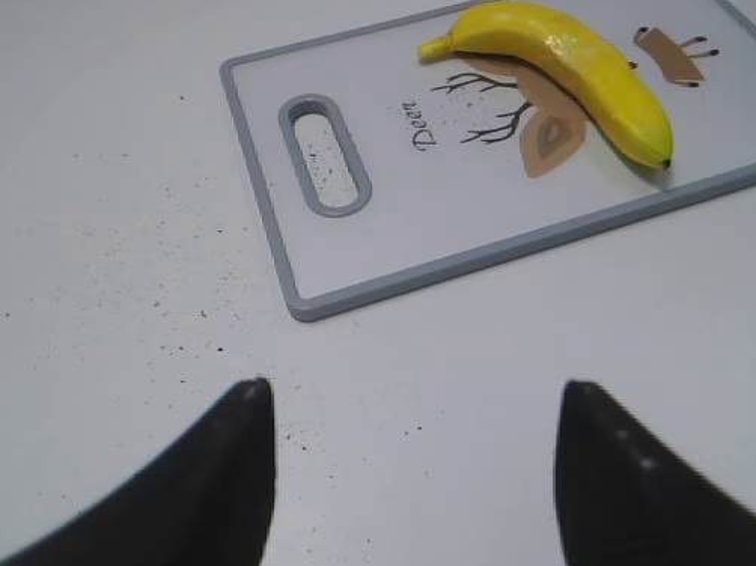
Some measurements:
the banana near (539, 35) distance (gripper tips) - 40.4 cm
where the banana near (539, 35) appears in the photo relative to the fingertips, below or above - above
